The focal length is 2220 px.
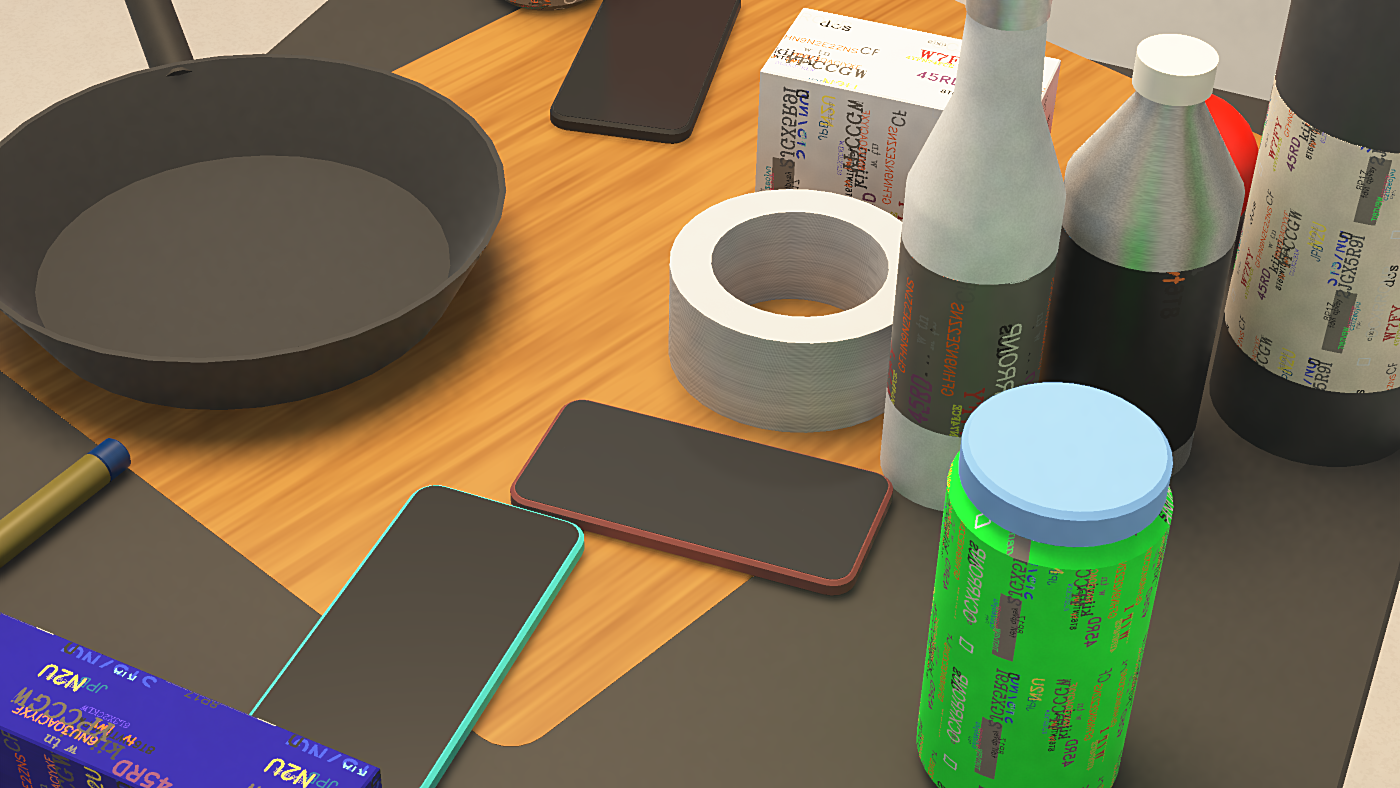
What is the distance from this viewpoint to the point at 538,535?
871 mm

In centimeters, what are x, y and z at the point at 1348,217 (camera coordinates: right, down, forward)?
(24.9, -6.8, 85.0)

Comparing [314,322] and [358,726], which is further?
[314,322]

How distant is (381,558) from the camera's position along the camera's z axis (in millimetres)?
859

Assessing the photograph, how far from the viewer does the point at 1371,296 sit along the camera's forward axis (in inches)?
34.20

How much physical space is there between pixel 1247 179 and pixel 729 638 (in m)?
0.349

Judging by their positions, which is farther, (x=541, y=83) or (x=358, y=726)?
(x=541, y=83)

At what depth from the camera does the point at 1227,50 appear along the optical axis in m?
2.315

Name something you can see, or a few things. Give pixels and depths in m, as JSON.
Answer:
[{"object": "bottle", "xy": [973, 249], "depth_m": 0.816}, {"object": "pan", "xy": [240, 222], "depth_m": 1.038}]

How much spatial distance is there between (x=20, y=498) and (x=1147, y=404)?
0.454 m

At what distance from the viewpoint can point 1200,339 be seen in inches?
34.36

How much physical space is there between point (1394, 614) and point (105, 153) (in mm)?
1233

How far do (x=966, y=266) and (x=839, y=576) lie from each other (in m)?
0.131

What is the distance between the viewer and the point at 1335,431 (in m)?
0.913

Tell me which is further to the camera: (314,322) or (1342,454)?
(314,322)

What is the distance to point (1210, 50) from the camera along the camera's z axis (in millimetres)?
823

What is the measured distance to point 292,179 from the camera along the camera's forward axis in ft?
3.498

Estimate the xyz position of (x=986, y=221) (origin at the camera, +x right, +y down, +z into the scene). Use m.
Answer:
(0.105, -0.063, 0.809)
